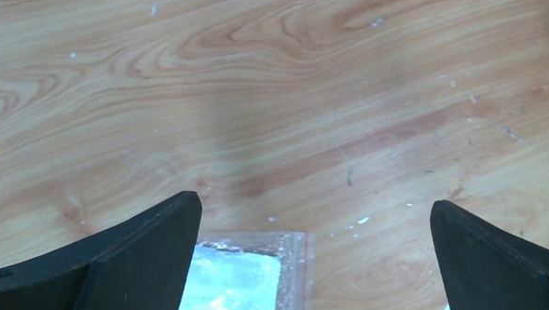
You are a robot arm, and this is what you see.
Q: Which is further into the scene, the spot at pixel 473,269 or the spot at pixel 139,121?
[a] the spot at pixel 473,269 [b] the spot at pixel 139,121
A: [b]
Q: 60cm: is the spot at pixel 342,272 farther than that from the camera?
[a] Yes [b] No
A: [b]
Q: How far into the scene is the spot at pixel 1,177, counting from the camera?
[a] 3.0cm [b] 30.0cm [c] 6.5cm [d] 13.9cm
A: [b]
Q: Compute the depth of the spot at pixel 330,100 in camera coordinates.
[a] 30.3cm [b] 16.8cm
A: [a]
